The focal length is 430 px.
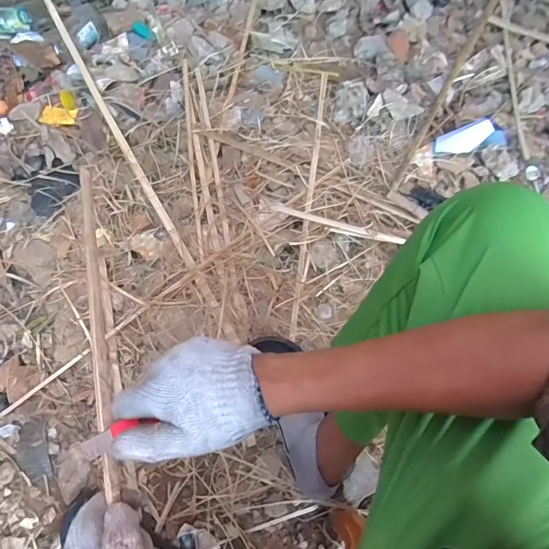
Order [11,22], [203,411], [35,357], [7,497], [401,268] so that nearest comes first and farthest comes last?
[203,411] < [401,268] < [7,497] < [35,357] < [11,22]

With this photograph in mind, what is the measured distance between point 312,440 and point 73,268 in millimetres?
576

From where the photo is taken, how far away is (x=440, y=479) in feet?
1.35

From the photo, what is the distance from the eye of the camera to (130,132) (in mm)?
996

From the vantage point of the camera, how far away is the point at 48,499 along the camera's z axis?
71.1cm

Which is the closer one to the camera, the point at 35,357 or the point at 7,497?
the point at 7,497

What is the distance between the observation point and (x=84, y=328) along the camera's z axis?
772mm

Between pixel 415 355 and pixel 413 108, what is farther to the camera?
pixel 413 108

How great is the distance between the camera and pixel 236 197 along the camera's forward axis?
36.86 inches

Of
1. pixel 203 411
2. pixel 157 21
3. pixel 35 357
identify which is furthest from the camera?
pixel 157 21

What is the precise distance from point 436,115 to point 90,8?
2.991 ft

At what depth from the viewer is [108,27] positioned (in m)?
1.11

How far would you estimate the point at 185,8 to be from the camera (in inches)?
46.73

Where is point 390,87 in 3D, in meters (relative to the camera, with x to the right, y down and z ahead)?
(0.283, -0.460, 1.109)

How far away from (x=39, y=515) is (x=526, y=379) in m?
0.78

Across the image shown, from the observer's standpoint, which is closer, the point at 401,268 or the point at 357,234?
the point at 401,268

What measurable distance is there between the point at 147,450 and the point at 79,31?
3.682ft

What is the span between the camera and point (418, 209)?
0.93m

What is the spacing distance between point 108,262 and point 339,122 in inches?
25.92

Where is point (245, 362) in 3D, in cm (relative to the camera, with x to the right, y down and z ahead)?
(-2.6, 7.6, 36.4)

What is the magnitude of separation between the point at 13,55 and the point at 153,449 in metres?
1.07

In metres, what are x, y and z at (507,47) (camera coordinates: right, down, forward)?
(0.605, -0.592, 1.208)

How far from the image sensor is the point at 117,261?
0.87 m
